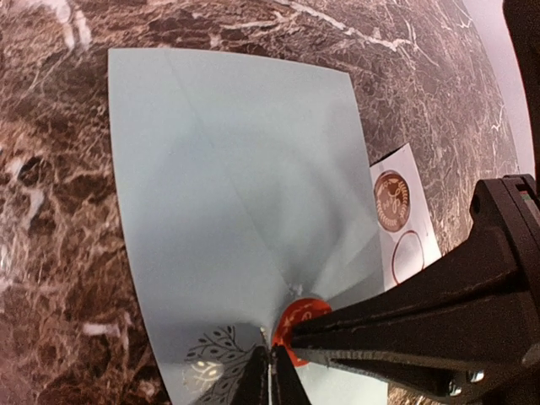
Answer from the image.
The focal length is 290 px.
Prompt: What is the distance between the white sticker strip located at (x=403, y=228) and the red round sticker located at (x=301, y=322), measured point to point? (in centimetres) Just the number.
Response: 9

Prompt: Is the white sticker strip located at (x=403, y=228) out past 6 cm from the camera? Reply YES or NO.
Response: YES

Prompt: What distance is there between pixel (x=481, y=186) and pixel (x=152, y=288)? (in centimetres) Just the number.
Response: 12

